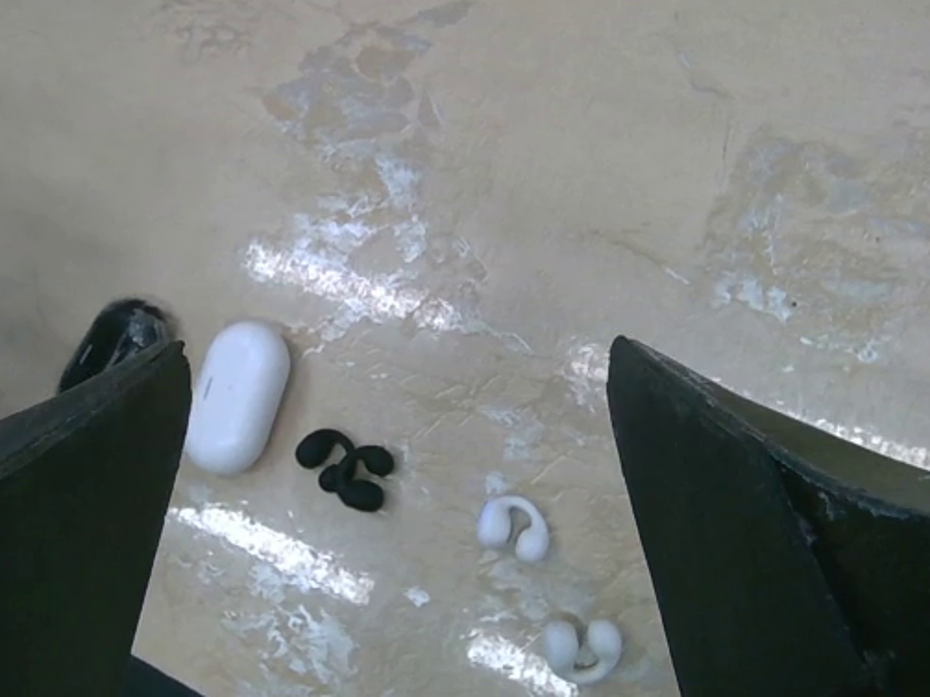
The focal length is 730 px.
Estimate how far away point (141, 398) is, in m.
0.121
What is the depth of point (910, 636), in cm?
6.1
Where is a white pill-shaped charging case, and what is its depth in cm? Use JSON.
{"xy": [243, 378], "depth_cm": 31.0}
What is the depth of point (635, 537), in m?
0.273
